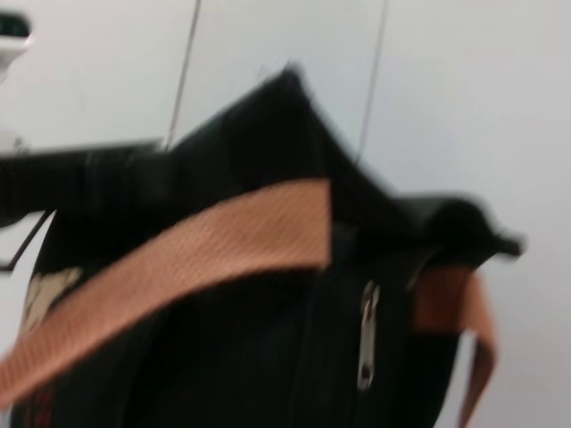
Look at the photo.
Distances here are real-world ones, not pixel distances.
The distance from the spot at column 101, row 78 to the spot at column 434, row 180 is 0.55 metres.
The spot at column 418, row 43 appears at a camera distance of 0.61 metres.
How much farther the spot at column 434, row 180 is than the spot at column 517, row 378 from the camera: 0.09 metres.
The spot at column 73, row 133 has a depth from the camera of 0.81 metres.
